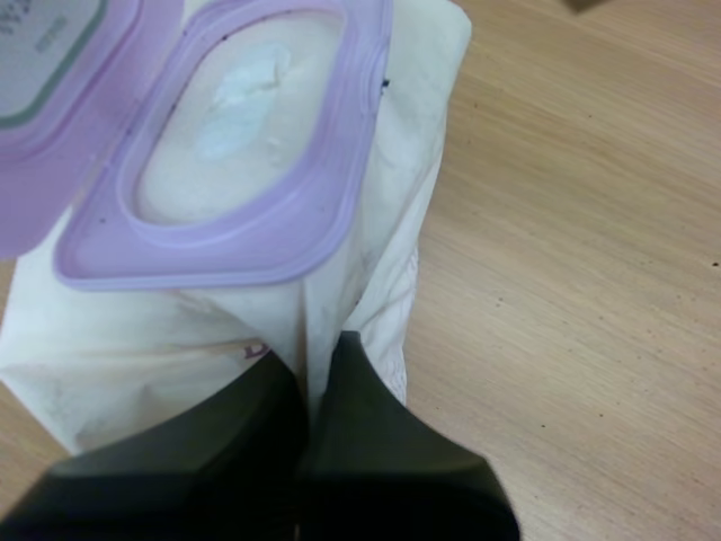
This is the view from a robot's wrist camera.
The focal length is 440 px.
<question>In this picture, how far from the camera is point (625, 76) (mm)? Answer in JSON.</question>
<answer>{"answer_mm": 257}</answer>
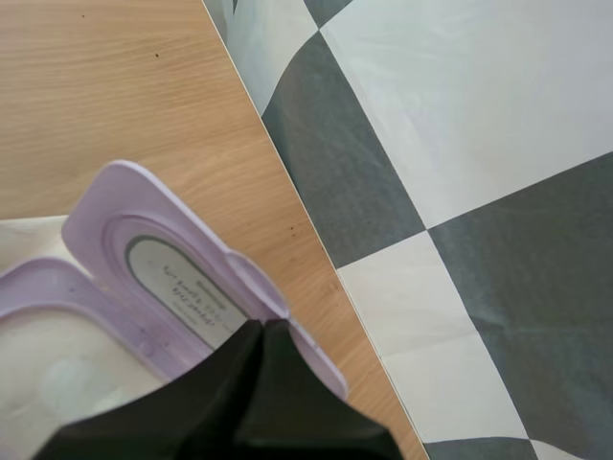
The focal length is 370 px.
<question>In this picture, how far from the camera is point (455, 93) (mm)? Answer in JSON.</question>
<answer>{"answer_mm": 214}</answer>
